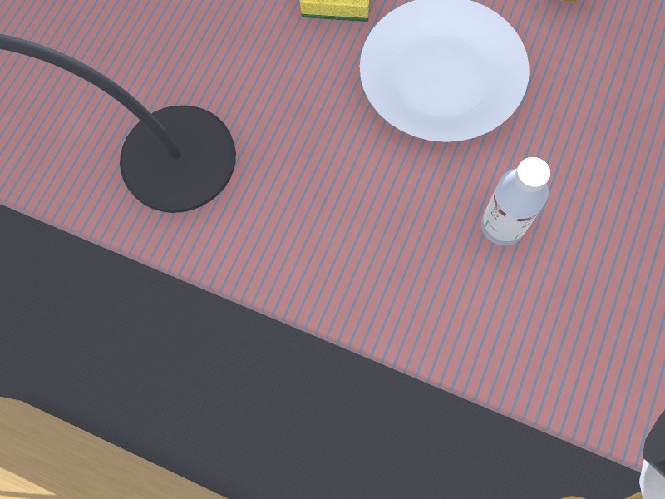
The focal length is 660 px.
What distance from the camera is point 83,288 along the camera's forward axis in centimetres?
162.9

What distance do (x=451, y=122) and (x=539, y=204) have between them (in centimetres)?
18.5

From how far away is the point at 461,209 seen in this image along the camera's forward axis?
755 mm

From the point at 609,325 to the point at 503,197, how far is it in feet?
0.633

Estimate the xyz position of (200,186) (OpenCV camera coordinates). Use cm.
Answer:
(-15.0, -7.2, 75.8)

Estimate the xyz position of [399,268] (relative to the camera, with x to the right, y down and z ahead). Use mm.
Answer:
(74, 21, 737)

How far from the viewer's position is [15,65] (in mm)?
841

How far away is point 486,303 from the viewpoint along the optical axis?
72.0 cm

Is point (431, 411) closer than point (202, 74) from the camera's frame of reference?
No

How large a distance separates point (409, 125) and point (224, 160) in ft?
0.714

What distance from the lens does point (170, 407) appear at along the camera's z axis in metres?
1.530

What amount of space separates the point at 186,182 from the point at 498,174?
359 mm

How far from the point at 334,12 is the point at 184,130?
0.240m

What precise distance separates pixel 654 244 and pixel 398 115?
320mm

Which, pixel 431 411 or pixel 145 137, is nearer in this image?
pixel 145 137

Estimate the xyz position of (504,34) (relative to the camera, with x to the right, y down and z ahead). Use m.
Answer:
(0.208, -0.260, 0.803)

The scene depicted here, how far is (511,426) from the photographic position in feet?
4.876

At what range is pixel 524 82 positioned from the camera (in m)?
0.776

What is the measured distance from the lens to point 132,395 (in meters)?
1.542

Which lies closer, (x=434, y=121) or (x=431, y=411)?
(x=434, y=121)

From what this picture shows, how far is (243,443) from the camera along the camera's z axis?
1498 mm
